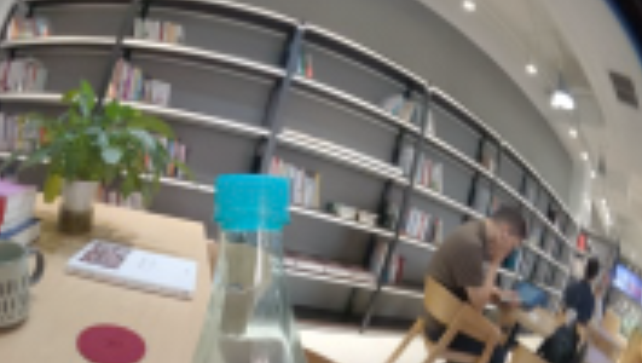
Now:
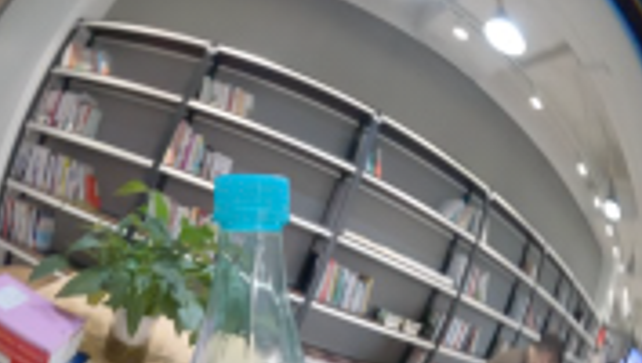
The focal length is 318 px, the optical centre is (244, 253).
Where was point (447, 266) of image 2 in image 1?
[397, 158]
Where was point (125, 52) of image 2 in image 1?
[61, 14]
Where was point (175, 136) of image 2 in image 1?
[114, 73]
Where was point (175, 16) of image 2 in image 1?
out of view
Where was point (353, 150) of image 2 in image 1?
[285, 59]
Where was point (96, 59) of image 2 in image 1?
[36, 26]
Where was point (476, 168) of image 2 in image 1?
[415, 67]
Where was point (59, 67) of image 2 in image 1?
[4, 40]
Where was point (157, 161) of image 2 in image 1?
[101, 97]
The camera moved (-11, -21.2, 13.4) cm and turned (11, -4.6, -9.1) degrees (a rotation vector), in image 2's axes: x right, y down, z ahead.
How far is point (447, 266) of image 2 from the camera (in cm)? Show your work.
Same point in image 1: (397, 158)
Lens distortion: too large to triangulate
Depth by eye ≈ 209.2 cm
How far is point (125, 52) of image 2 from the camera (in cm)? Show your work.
Same point in image 1: (61, 14)
Lens distortion: too large to triangulate
Depth by eye ≈ 185.8 cm
